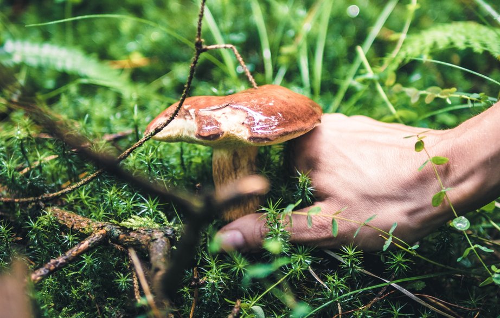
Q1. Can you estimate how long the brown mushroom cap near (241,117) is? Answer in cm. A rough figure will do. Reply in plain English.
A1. The longest measurement of the brown mushroom cap near (241,117) is around 10 cm.

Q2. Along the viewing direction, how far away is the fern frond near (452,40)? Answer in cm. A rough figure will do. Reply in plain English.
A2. The camera sees the fern frond near (452,40) at a depth of 35 cm.

